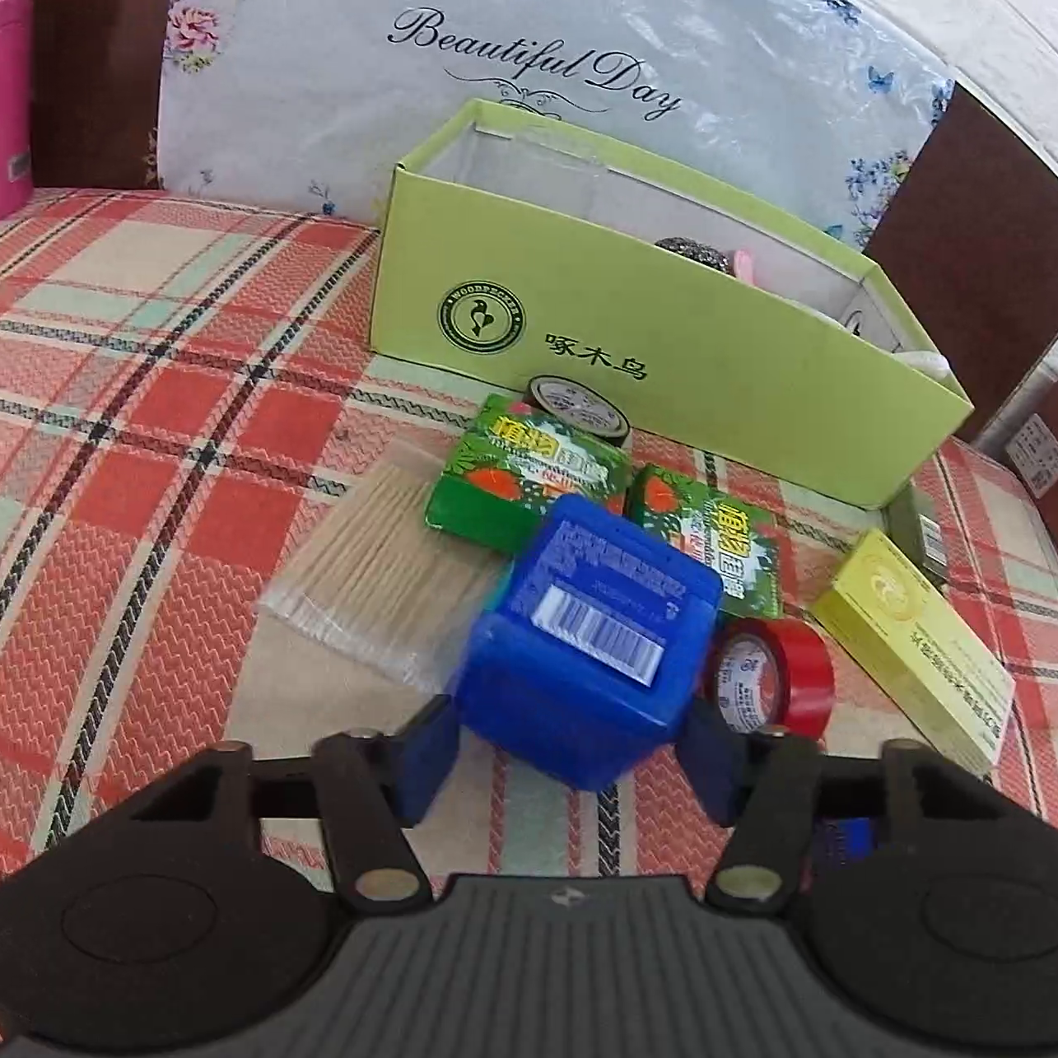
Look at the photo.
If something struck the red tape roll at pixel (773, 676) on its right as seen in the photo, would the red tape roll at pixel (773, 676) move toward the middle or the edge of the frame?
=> The middle.
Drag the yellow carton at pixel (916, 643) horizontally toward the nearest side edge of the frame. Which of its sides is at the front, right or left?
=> Right.
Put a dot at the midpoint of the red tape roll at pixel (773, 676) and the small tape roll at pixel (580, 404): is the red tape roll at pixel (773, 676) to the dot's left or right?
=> Right.
